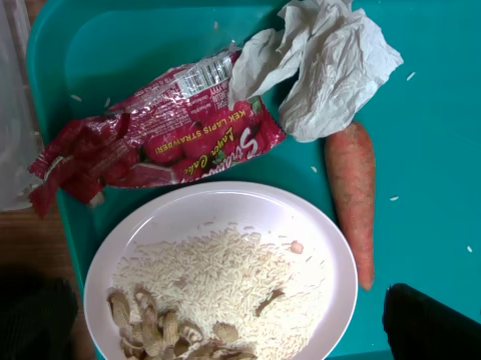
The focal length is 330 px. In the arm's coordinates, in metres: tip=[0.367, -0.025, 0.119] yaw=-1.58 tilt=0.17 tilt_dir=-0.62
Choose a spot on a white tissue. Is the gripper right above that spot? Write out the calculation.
White tissue: at (325, 60)
Going straight down, the gripper lands at: (212, 186)
Error right in the picture ~ 0.049 m
Error up in the picture ~ 0.068 m
Picture right, in the arm's axes = (cos(yaw), sin(yaw)) = (cos(-1.58), sin(-1.58)) = (-0.009, -1.000)
Picture up, in the arm's axes = (-sin(yaw), cos(yaw)) = (1.000, -0.009)
Move = error right * picture right + error up * picture up = 0.049 * (-0.009, -1.000) + 0.068 * (1.000, -0.009) = (0.068, -0.050) m
New position = tip + move = (0.367, -0.025) + (0.068, -0.050) = (0.435, -0.075) m
Distance to move = sqrt(0.068**2 + (-0.050)**2) = 0.084 m
Lined up (within 0.02 m)? 0.084 >= 0.02, so no
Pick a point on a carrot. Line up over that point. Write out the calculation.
Carrot: at (353, 200)
Going straight down, the gripper lands at: (212, 186)
Error right in the picture ~ 0.088 m
Error up in the picture ~ -0.012 m
Picture right, in the arm's axes = (cos(yaw), sin(yaw)) = (cos(-1.58), sin(-1.58)) = (-0.009, -1.000)
Picture up, in the arm's axes = (-sin(yaw), cos(yaw)) = (1.000, -0.009)
Move = error right * picture right + error up * picture up = 0.088 * (-0.009, -1.000) + (-0.012) * (1.000, -0.009) = (-0.013, -0.088) m
New position = tip + move = (0.367, -0.025) + (-0.013, -0.088) = (0.354, -0.113) m
Distance to move = sqrt((-0.013)**2 + (-0.088)**2) = 0.089 m
Lined up before the move (within 0.02 m)? 0.089 >= 0.02, so no
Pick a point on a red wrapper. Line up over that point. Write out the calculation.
Red wrapper: at (159, 140)
Going straight down, the gripper lands at: (212, 186)
Error right in the picture ~ -0.028 m
Error up in the picture ~ 0.027 m
Picture right, in the arm's axes = (cos(yaw), sin(yaw)) = (cos(-1.58), sin(-1.58)) = (-0.009, -1.000)
Picture up, in the arm's axes = (-sin(yaw), cos(yaw)) = (1.000, -0.009)
Move = error right * picture right + error up * picture up = -0.028 * (-0.009, -1.000) + 0.027 * (1.000, -0.009) = (0.027, 0.028) m
New position = tip + move = (0.367, -0.025) + (0.027, 0.028) = (0.394, 0.003) m
Distance to move = sqrt(0.027**2 + 0.028**2) = 0.039 m
Lined up before the move (within 0.02 m)? 0.039 >= 0.02, so no
